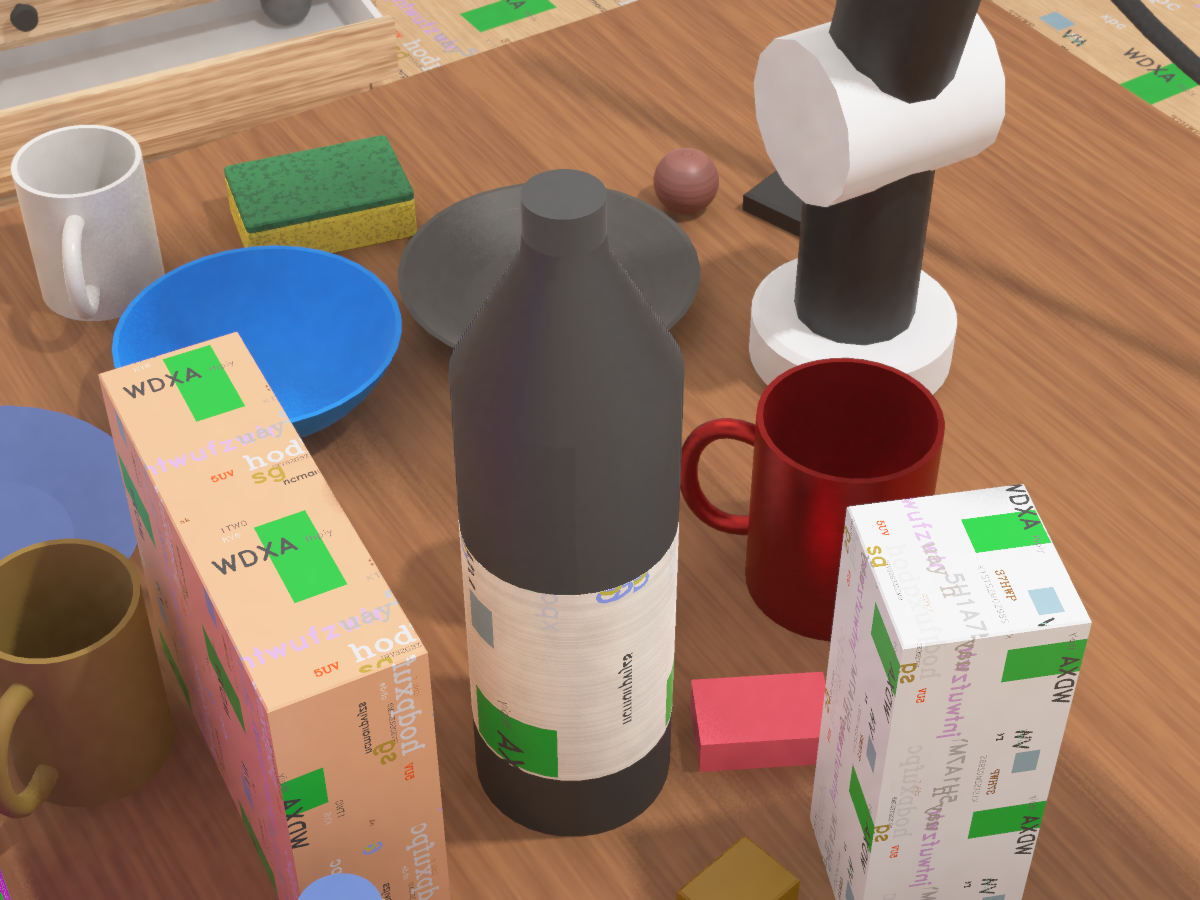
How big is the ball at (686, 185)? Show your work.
True size: about 3.9 cm
Edges: (686, 148), (686, 213)
Apparent size = 213 - 148 = 65 px
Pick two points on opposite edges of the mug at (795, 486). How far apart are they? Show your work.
True size: about 11.3 cm
Edges: (746, 556), (883, 364)
Apparent size = sqrt((883 - 746)^2 + (556 - 364)^2) = 236 px
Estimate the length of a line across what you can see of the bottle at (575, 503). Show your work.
True size: about 8.5 cm
Edges: (458, 503), (679, 503)
Apparent size = 679 - 458 = 221 px
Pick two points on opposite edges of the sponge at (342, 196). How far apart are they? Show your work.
True size: about 10.5 cm
Edges: (234, 218), (409, 183)
Apparent size = sqrt((409 - 234)^2 + (218 - 183)^2) = 178 px
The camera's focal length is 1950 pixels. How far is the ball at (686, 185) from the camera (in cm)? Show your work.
Distance from the camera = focal length * true size / apparent size = 1950 * 3.9 / 65 = 117.0 cm
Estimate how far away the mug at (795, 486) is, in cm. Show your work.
Distance from the camera = focal length * true size / apparent size = 1950 * 11.3 / 236 = 93.4 cm
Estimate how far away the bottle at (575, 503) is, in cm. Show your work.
Distance from the camera = focal length * true size / apparent size = 1950 * 8.5 / 221 = 75.0 cm
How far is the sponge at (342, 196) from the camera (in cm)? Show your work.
Distance from the camera = focal length * true size / apparent size = 1950 * 10.5 / 178 = 115.0 cm
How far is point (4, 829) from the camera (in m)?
0.856
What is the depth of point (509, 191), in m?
1.167
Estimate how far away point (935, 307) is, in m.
1.067
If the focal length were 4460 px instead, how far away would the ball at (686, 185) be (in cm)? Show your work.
Distance from the camera = focal length * true size / apparent size = 4460 * 3.9 / 65 = 267.6 cm
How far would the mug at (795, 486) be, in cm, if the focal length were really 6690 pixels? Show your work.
Distance from the camera = focal length * true size / apparent size = 6690 * 11.3 / 236 = 320.3 cm
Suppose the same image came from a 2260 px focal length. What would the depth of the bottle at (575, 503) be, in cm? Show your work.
Distance from the camera = focal length * true size / apparent size = 2260 * 8.5 / 221 = 86.9 cm
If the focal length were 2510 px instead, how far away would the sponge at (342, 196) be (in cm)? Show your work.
Distance from the camera = focal length * true size / apparent size = 2510 * 10.5 / 178 = 148.1 cm
